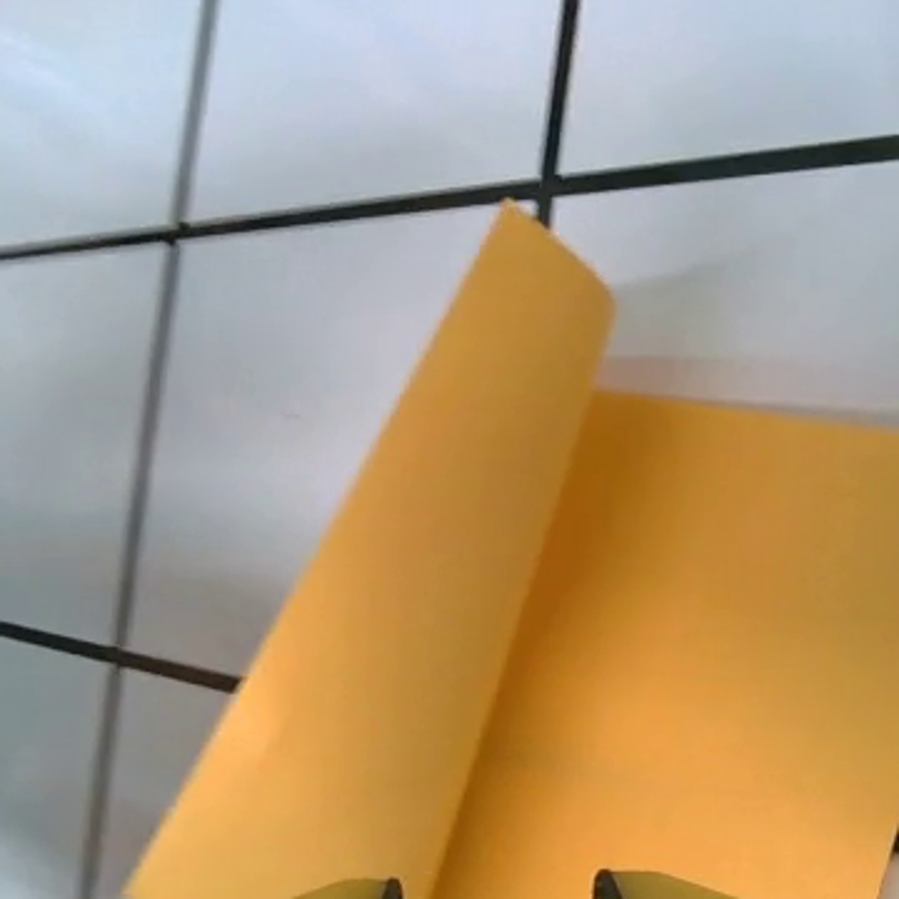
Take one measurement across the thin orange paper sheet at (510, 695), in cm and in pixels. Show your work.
Physical span ≈ 9.1 cm
Edges: (303, 581), (876, 898)
Apparent span = √((876 - 303)² + (898 - 581)²) = 655 px
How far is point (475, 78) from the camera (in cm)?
18.7
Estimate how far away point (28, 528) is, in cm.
25.2
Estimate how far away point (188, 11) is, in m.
0.235
